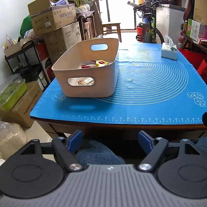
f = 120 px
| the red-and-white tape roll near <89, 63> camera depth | 0.553 meters |
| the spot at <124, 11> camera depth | 2.427 meters |
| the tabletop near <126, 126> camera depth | 0.296 meters |
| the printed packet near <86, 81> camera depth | 0.385 meters |
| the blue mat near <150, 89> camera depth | 0.379 meters |
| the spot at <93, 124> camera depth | 0.315 meters |
